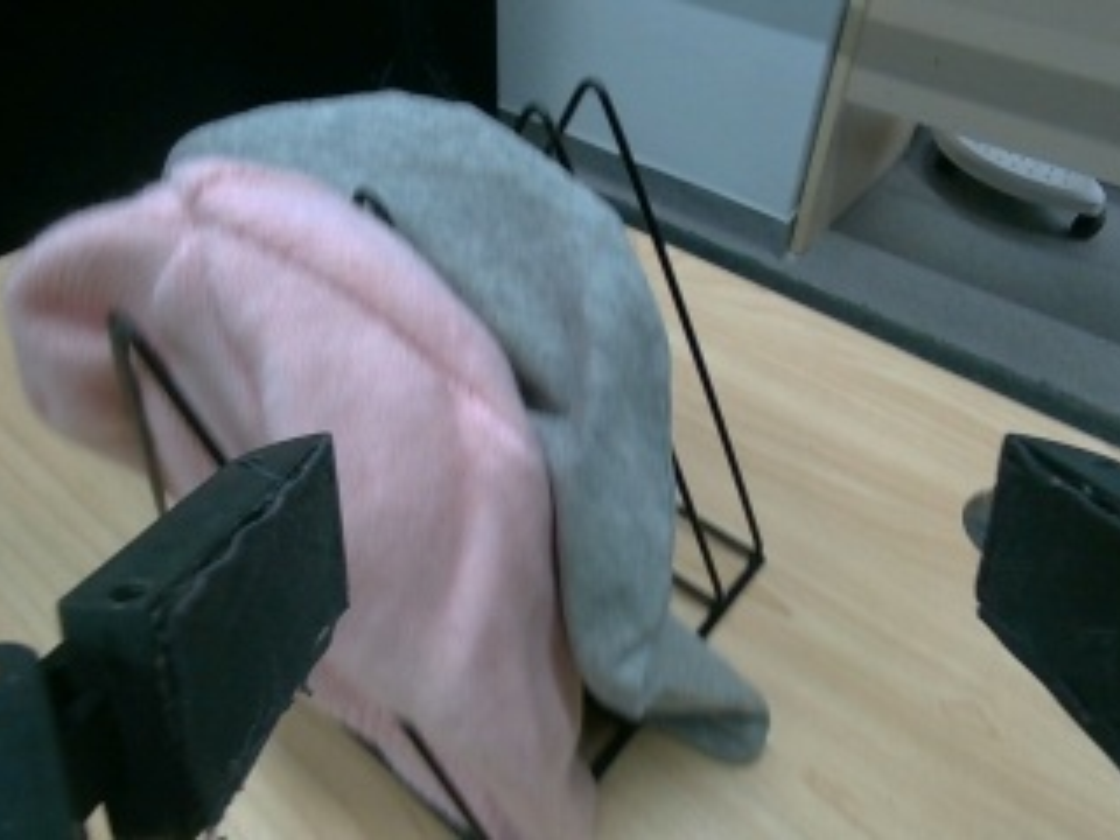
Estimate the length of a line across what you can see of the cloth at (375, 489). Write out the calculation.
Physical size ≈ 16.3 cm
Endpoints: (104, 204), (579, 703)
Size in the image = √((579 - 104)² + (703 - 204)²) = 689 px
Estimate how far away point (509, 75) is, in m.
1.703
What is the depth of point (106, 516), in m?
0.332
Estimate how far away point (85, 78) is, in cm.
116.7
